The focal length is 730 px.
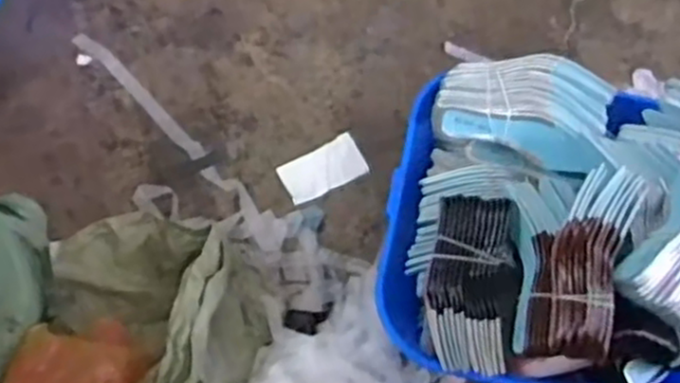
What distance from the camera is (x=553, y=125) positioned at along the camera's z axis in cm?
105.7

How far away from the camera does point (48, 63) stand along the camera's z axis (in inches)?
57.76

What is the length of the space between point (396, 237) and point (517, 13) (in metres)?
0.620

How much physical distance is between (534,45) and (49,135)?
37.21 inches

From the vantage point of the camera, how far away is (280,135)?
136.6cm

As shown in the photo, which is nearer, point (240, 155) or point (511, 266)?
point (511, 266)

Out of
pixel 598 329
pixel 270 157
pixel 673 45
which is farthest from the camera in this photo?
pixel 673 45

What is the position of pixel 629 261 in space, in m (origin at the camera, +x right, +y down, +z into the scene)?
(0.379, 0.092, 0.937)

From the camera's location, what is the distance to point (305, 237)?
128.6cm

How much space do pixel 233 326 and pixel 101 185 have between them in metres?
0.394

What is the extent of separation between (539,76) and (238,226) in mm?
563

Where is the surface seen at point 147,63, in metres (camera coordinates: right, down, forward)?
(-0.366, -0.241, 1.408)

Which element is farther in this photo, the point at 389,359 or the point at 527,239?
the point at 389,359

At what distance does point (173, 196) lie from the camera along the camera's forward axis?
1318 mm

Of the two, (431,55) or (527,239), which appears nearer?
(527,239)

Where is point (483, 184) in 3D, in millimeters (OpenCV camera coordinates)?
(213, -9, 1076)

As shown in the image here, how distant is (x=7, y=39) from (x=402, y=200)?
89.4 cm

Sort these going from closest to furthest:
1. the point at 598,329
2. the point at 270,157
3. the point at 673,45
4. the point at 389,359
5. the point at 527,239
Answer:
1. the point at 598,329
2. the point at 527,239
3. the point at 389,359
4. the point at 270,157
5. the point at 673,45

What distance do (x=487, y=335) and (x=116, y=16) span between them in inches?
36.98

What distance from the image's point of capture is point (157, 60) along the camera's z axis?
1.409 metres

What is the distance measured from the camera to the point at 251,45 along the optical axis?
1449 millimetres

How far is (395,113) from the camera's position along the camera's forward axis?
136.9cm

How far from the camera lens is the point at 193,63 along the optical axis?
4.644ft
